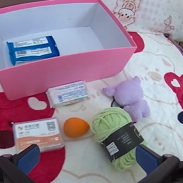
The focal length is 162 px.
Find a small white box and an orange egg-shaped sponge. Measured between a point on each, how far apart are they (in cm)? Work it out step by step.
Small white box: at (67, 94), depth ≈ 34.6 cm
Orange egg-shaped sponge: at (75, 127), depth ≈ 30.8 cm
Gap across the image ≈ 7.0 cm
Depth gap = 34.6 - 30.8 = 3.8 cm
Total distance = sqrt(gap across the image^2 + depth gap^2) = sqrt(7.0^2 + 3.8^2) = 8.0 cm
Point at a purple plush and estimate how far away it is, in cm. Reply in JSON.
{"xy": [129, 100], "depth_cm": 35.6}
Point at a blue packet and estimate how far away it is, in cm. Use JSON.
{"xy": [33, 51], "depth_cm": 37.1}
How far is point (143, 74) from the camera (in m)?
0.442
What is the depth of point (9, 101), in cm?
32.6
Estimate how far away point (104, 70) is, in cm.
36.6
